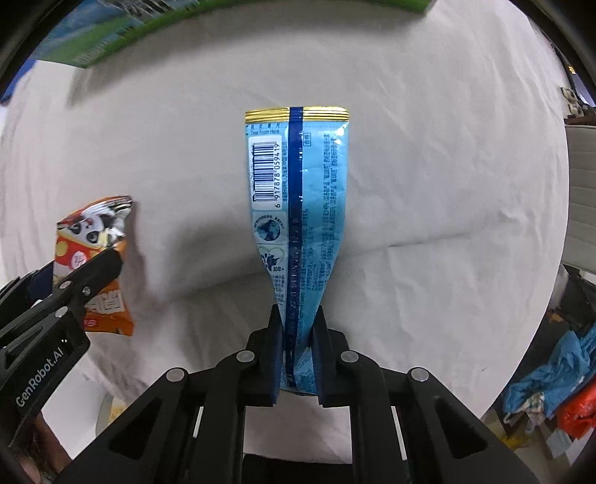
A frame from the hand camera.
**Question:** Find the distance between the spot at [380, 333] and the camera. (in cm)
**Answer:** 12.6 centimeters

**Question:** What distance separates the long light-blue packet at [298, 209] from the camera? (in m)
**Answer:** 0.076 meters

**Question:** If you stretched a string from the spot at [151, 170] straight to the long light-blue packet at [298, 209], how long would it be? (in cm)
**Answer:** 10.5 centimeters

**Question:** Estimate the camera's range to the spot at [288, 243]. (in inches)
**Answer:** 3.2 inches

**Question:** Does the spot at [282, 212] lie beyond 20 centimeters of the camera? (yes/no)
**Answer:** no

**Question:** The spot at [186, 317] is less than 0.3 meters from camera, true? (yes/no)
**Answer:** yes

